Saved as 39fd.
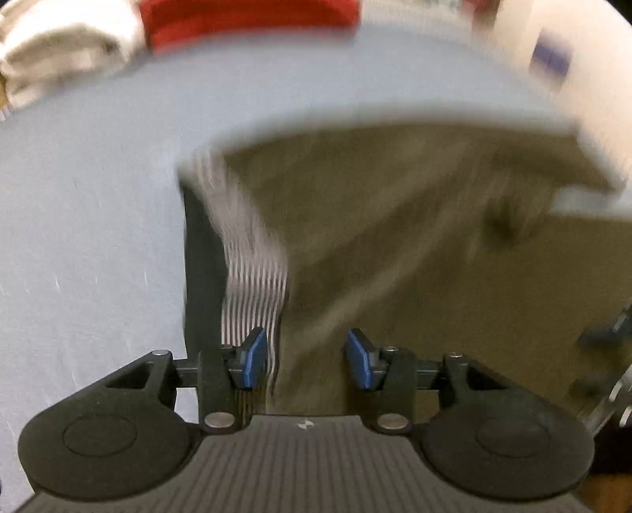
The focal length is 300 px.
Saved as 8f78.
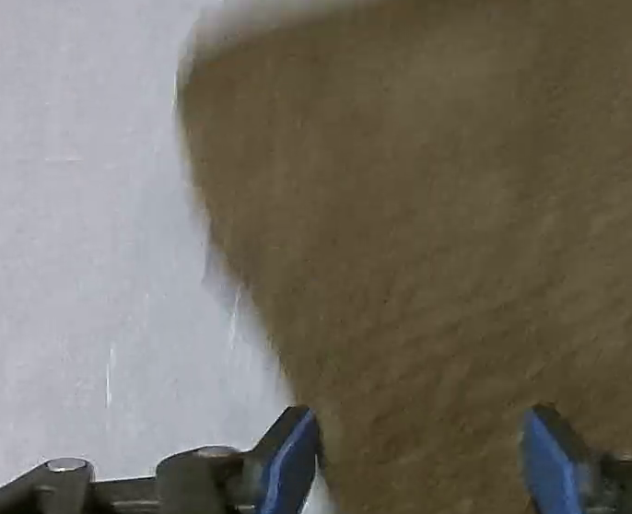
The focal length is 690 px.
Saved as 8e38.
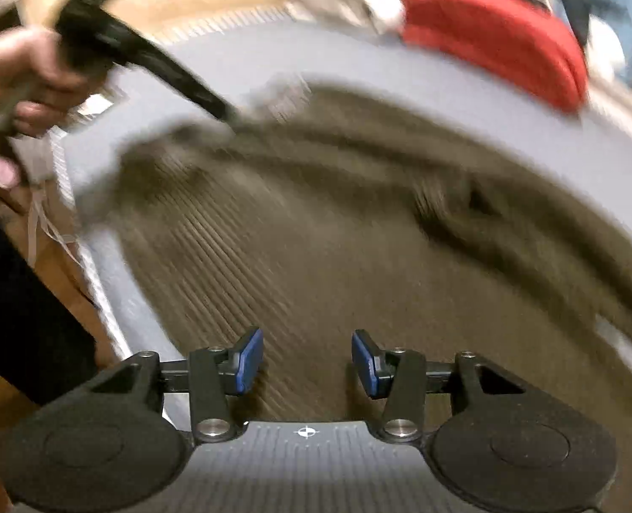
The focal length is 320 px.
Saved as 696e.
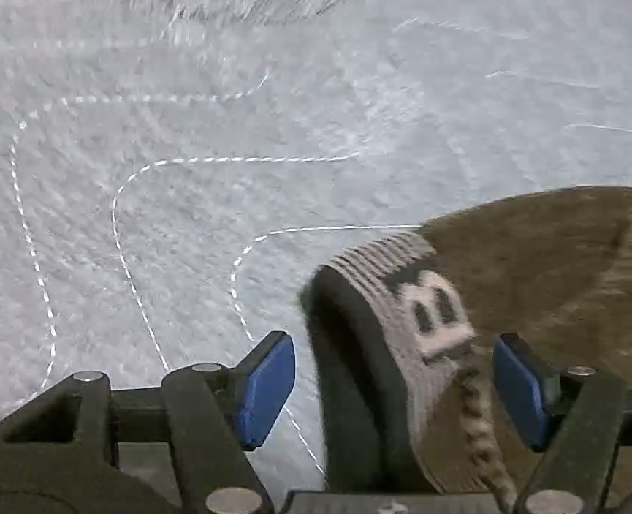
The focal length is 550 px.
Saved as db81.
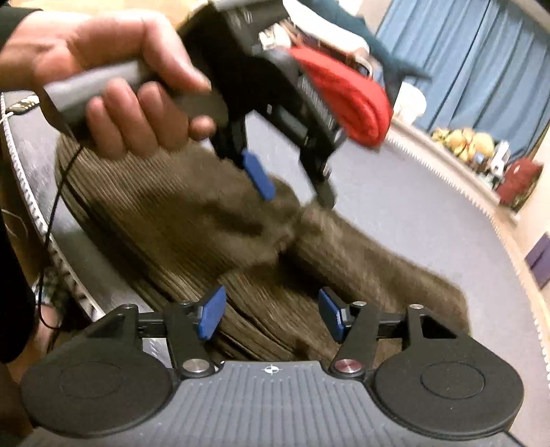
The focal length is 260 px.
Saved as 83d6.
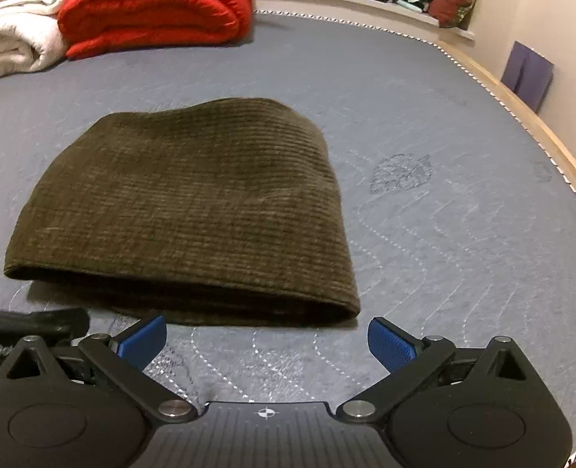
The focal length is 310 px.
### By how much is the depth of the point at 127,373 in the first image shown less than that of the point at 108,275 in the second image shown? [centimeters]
14.9 centimetres.

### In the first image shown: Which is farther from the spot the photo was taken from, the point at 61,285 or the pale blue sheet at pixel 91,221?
The pale blue sheet at pixel 91,221.

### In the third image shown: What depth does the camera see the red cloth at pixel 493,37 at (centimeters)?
Approx. 60.3 centimetres.

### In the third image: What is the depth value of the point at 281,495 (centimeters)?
Approx. 4.3 centimetres.

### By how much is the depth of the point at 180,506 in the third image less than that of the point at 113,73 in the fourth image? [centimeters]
19.2 centimetres.

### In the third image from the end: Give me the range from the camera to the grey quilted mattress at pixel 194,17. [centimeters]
Approx. 25.4 centimetres.

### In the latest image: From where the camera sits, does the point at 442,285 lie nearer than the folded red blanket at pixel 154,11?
Yes.

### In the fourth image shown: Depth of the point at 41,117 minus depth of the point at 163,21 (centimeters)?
Approx. -3.5 centimetres.

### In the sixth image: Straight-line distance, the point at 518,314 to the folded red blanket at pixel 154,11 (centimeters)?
Approx. 96.1 centimetres.

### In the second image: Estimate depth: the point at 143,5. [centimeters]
Approx. 31.4 centimetres.

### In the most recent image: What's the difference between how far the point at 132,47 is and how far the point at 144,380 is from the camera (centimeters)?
Approx. 60.5 centimetres.

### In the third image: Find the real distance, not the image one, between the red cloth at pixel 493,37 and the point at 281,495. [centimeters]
Approx. 97.3 centimetres.

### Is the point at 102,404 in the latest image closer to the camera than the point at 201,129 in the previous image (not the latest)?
Yes.

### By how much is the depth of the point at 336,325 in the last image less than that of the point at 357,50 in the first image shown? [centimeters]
34.1 centimetres.

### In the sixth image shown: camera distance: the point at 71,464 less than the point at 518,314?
Yes.

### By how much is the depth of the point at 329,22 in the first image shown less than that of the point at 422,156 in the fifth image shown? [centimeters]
68.1 centimetres.

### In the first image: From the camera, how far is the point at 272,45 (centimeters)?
Approx. 58.5 centimetres.

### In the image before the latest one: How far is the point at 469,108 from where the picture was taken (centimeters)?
Approx. 149.6 centimetres.

